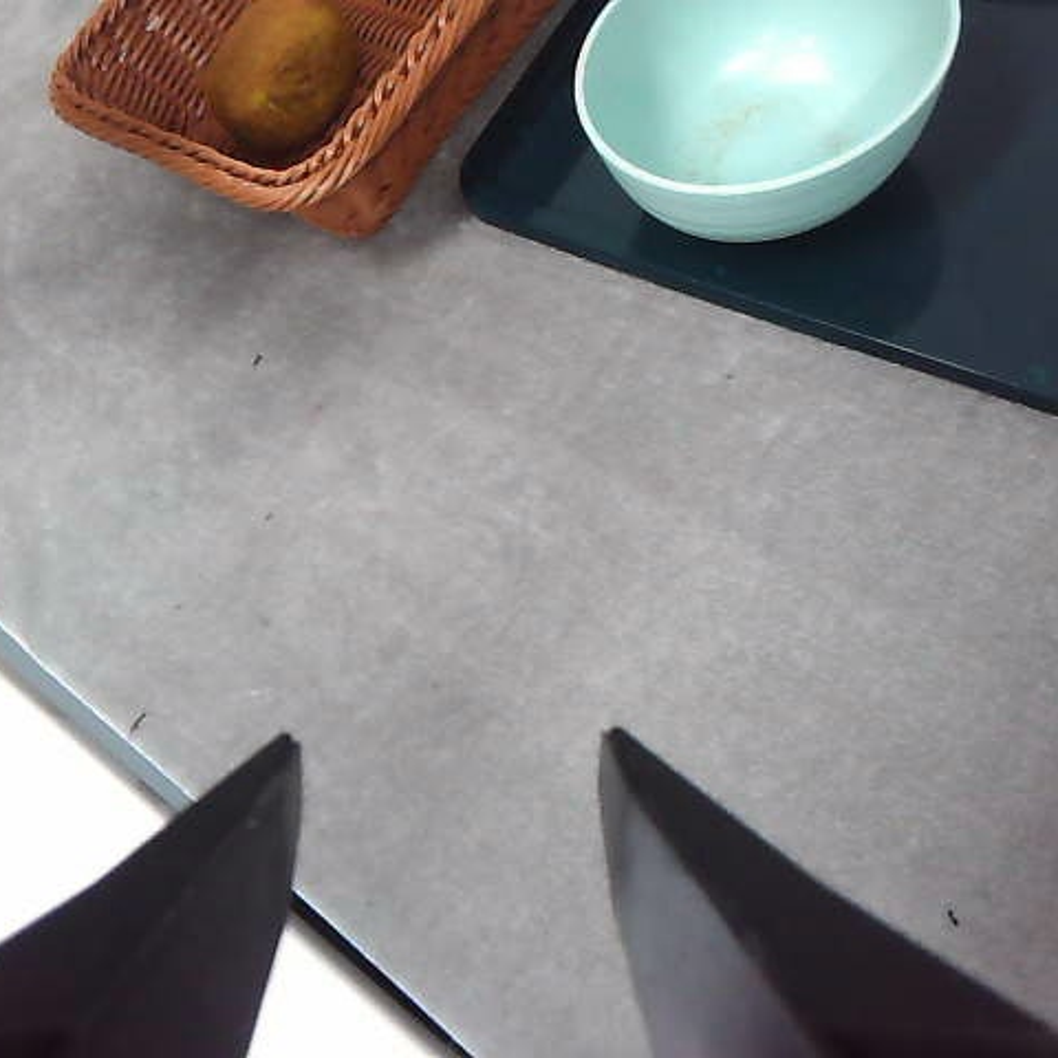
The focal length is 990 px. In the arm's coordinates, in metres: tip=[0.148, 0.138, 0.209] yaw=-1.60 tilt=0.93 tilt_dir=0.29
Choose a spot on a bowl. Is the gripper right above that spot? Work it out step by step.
Bowl: at (748, 120)
Going straight down, the gripper lands at: (705, 933)
Offset right in the picture: about 0.050 m
Offset up in the picture: about 0.281 m
Picture right, in the arm's axes = (cos(yaw), sin(yaw)) = (cos(-1.60), sin(-1.60)) = (-0.029, -1.000)
Picture up, in the arm's axes = (-sin(yaw), cos(yaw)) = (1.000, -0.029)
Move = offset right * picture right + offset up * picture up = 0.050 * (-0.029, -1.000) + 0.281 * (1.000, -0.029) = (0.280, -0.058) m
Goal = tip + move = (0.148, 0.138) + (0.280, -0.058) = (0.428, 0.080) m
Distance to move = sqrt(0.280^2 + (-0.058)^2) = 0.286 m
Lined up (within 0.02 m)? 0.286 >= 0.02, so no
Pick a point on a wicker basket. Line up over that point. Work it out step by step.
Wicker basket: at (126, 89)
Going straight down, the gripper lands at: (705, 933)
Offset right in the picture: about -0.218 m
Offset up in the picture: about 0.371 m
Picture right, in the arm's axes = (cos(yaw), sin(yaw)) = (cos(-1.60), sin(-1.60)) = (-0.029, -1.000)
Picture up, in the arm's axes = (-sin(yaw), cos(yaw)) = (1.000, -0.029)
Move = offset right * picture right + offset up * picture up = -0.218 * (-0.029, -1.000) + 0.371 * (1.000, -0.029) = (0.377, 0.207) m
Goal = tip + move = (0.148, 0.138) + (0.377, 0.207) = (0.525, 0.345) m
Distance to move = sqrt(0.377^2 + 0.207^2) = 0.430 m
Already lined up (within 0.02 m)? 0.430 >= 0.02, so no
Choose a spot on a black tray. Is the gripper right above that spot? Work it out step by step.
Black tray: at (979, 274)
Going straight down, the gripper lands at: (705, 933)
Offset right in the picture: about 0.110 m
Offset up in the picture: about 0.195 m
Picture right, in the arm's axes = (cos(yaw), sin(yaw)) = (cos(-1.60), sin(-1.60)) = (-0.029, -1.000)
Picture up, in the arm's axes = (-sin(yaw), cos(yaw)) = (1.000, -0.029)
Move = offset right * picture right + offset up * picture up = 0.110 * (-0.029, -1.000) + 0.195 * (1.000, -0.029) = (0.192, -0.116) m
Goal = tip + move = (0.148, 0.138) + (0.192, -0.116) = (0.340, 0.022) m
Distance to move = sqrt(0.192^2 + (-0.116)^2) = 0.224 m
Lined up (within 0.02 m)? 0.224 >= 0.02, so no
